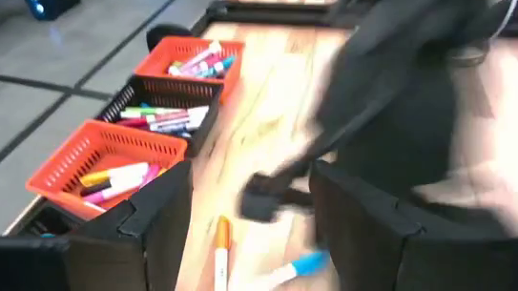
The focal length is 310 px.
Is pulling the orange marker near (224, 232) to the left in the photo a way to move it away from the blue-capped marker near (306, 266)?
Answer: Yes
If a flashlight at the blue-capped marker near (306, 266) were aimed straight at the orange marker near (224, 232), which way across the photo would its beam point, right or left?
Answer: Left
